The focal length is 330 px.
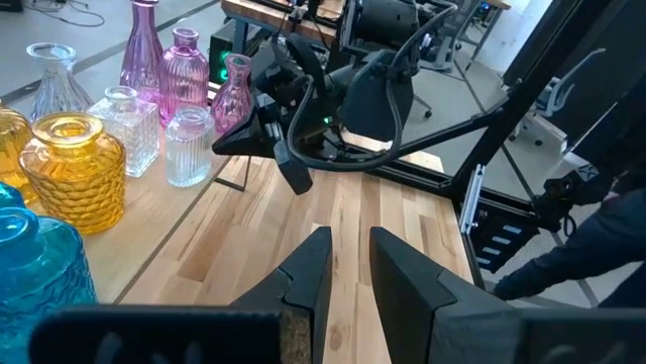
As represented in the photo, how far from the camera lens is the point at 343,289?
0.511 m

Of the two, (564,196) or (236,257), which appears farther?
(564,196)

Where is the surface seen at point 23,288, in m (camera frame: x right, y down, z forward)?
(-0.167, 0.057, 0.179)

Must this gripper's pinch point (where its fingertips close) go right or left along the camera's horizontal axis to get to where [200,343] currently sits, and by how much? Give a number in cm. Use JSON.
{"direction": "left", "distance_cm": 2.4}

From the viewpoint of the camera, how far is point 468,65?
5195 mm

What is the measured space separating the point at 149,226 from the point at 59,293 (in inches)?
5.24

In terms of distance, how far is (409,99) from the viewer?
28.9 cm

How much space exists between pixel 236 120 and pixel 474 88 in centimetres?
467.0

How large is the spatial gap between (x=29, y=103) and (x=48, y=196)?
2.206m

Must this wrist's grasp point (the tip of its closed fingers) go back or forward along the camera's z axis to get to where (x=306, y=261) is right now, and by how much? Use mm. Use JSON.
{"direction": "back", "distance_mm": 32}

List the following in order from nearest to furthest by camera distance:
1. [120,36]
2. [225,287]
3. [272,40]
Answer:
[272,40] → [225,287] → [120,36]

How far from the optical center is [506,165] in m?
3.029

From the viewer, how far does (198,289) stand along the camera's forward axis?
0.445 metres

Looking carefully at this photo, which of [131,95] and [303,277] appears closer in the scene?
[303,277]

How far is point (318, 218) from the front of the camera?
61.4 centimetres

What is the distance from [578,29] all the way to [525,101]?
0.442 ft

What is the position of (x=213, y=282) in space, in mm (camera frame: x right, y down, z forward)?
(-157, 137, 459)

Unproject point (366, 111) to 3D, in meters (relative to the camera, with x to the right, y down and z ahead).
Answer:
(0.036, -0.063, 0.284)

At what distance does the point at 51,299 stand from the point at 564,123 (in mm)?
4457

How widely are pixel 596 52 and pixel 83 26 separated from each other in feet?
15.600

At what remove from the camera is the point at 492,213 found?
792mm

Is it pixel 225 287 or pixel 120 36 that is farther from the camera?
pixel 120 36

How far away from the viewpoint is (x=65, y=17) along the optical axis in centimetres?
274.5

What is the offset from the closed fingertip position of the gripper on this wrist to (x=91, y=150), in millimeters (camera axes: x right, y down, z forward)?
(-200, -47, 154)

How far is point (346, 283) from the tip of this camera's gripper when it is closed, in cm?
43.5

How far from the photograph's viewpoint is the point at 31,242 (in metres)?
0.183

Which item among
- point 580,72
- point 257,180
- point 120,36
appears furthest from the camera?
point 580,72
